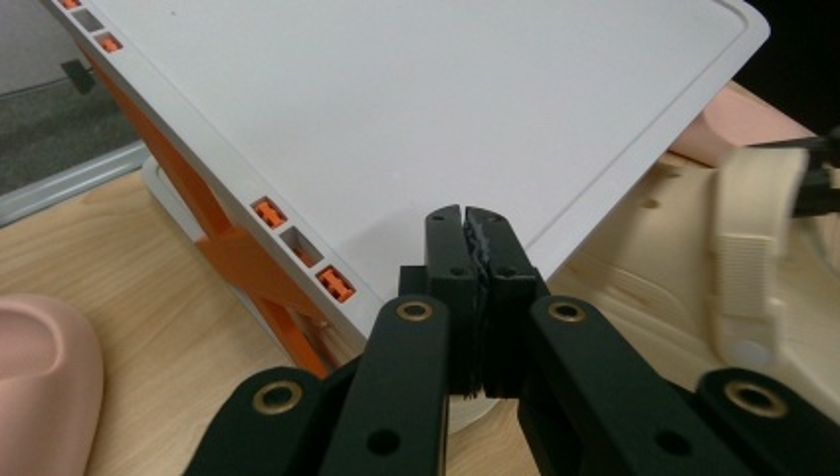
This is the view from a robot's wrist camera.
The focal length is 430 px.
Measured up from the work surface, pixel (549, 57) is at 17.3 cm.
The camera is 26.6 cm above the work surface.
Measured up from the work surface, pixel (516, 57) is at 17.3 cm.
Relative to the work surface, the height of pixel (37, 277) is 0.0 cm.
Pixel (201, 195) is 12.4 cm above the work surface.
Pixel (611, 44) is 17.4 cm above the work surface.
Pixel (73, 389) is 2.8 cm above the work surface.
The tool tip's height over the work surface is 17.3 cm.
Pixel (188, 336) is 0.0 cm above the work surface.
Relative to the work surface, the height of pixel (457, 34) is 17.3 cm.
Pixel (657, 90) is 17.4 cm above the work surface.
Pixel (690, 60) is 17.4 cm above the work surface.
